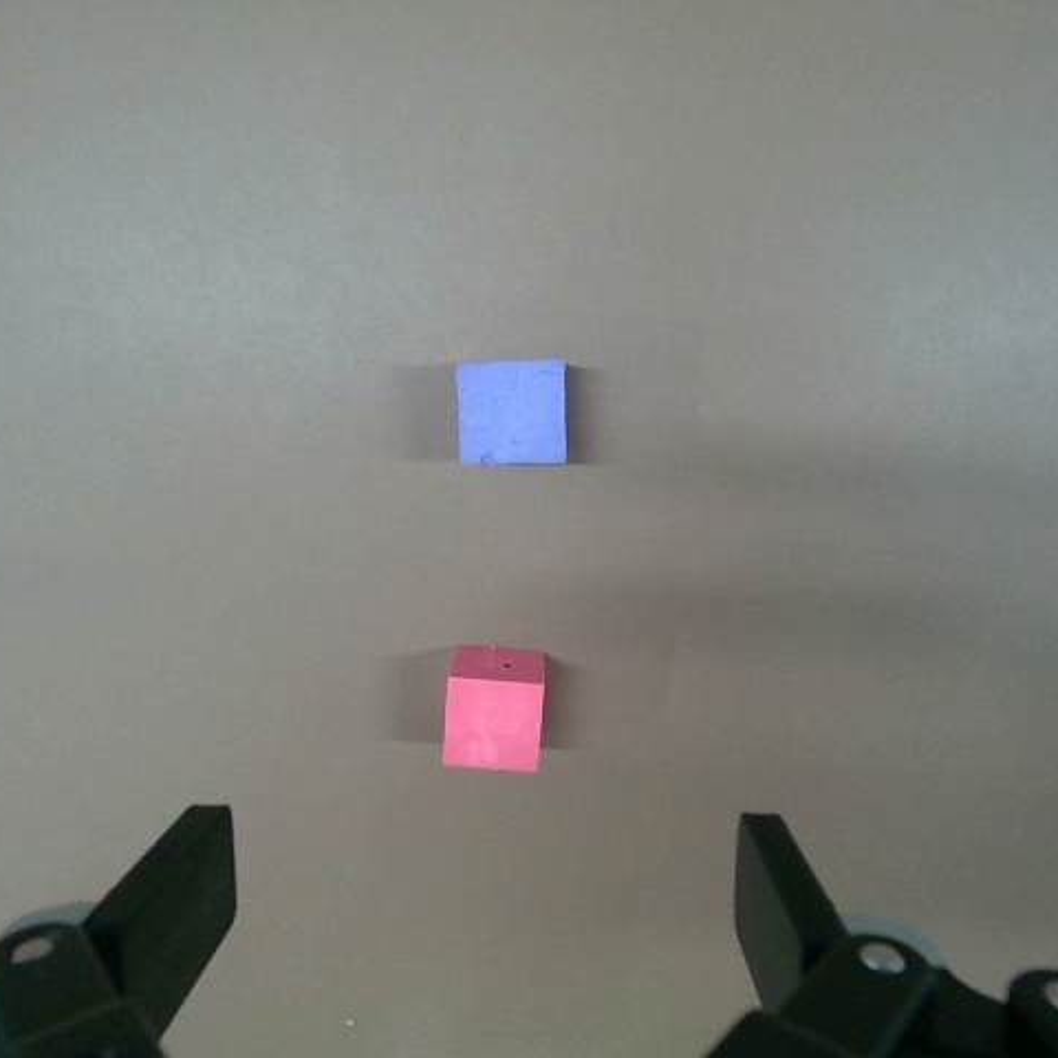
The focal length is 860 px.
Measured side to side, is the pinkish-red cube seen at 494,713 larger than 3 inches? Nope
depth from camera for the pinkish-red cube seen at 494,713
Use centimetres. ~52.8 centimetres
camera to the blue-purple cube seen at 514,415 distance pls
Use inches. ~19.3 inches
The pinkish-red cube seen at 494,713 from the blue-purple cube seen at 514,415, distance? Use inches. ~7.2 inches
